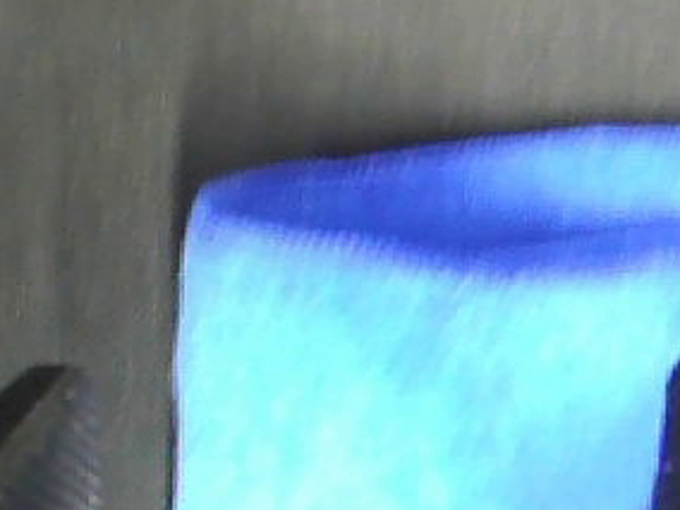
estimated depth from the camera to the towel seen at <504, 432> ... 25.2 centimeters
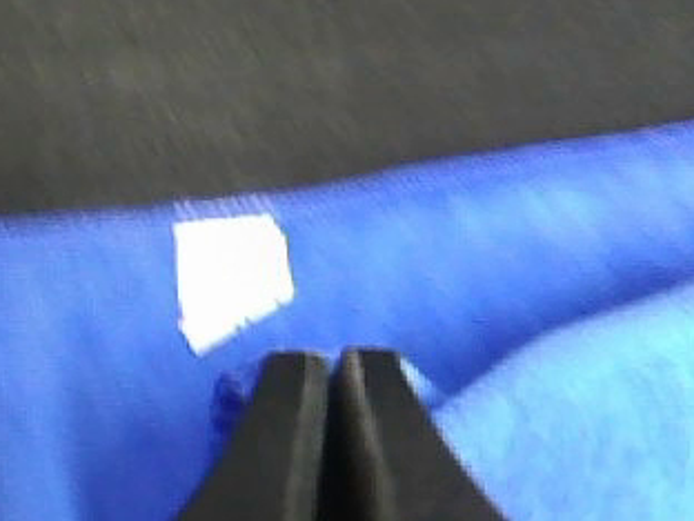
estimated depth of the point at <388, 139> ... 31.2 centimeters
